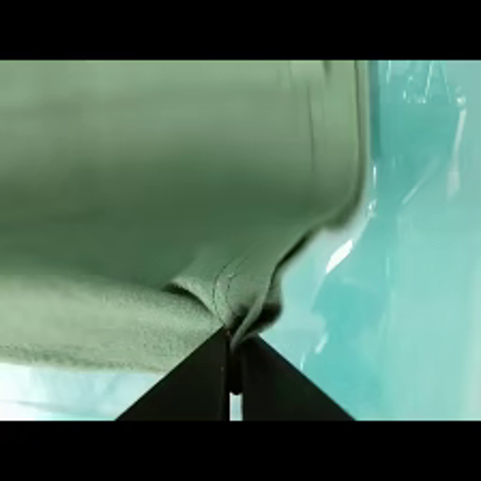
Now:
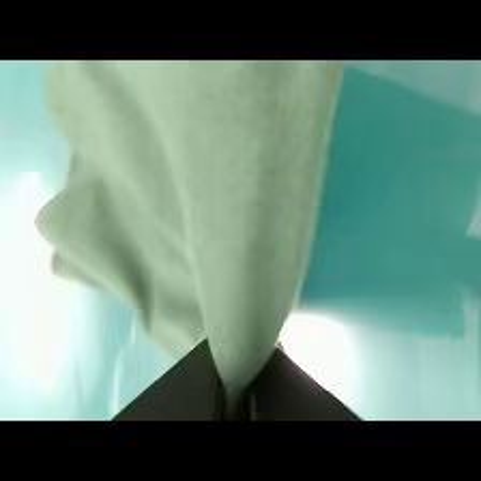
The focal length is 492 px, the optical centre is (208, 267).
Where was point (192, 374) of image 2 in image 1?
on the gripper
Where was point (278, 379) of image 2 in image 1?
on the gripper
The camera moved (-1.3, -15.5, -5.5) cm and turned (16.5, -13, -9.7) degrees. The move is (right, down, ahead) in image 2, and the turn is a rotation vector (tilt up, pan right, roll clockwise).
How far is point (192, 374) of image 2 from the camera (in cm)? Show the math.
Same point in image 1: it moves with the camera, so can't triangulate
Depth ≈ 12.7 cm
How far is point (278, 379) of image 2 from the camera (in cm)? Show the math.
Same point in image 1: it moves with the camera, so can't triangulate
Depth ≈ 12.6 cm
